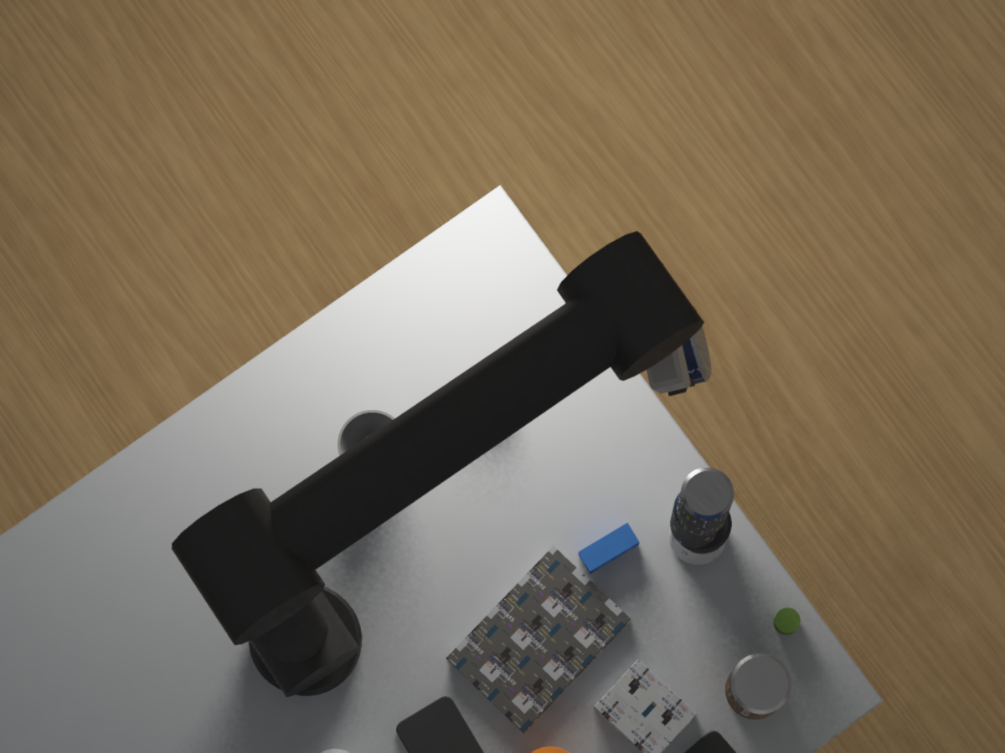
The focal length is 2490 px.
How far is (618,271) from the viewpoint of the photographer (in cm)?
230.2

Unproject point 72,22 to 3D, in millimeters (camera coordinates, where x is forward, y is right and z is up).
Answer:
(3827, -660, 544)

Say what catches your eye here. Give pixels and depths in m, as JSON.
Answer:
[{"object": "box", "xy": [645, 709], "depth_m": 2.801}, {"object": "can", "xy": [704, 501], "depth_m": 2.479}]

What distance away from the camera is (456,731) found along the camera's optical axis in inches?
111.18

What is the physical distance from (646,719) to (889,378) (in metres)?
1.042

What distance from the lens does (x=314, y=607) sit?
2.521 metres

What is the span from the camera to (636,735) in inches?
110.08

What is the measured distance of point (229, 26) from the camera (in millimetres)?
3817

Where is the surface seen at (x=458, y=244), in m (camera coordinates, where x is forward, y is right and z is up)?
(2.939, -0.052, 0.155)

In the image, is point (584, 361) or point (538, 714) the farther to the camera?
point (538, 714)

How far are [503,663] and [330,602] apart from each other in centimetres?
20.8

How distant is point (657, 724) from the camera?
110.14 inches

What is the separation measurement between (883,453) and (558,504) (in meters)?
0.925

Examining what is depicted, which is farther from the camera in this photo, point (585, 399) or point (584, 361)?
point (585, 399)

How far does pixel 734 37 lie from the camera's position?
12.416 feet

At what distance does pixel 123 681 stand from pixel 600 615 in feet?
1.810

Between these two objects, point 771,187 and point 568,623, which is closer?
point 568,623

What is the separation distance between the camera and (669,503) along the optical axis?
9.423 feet
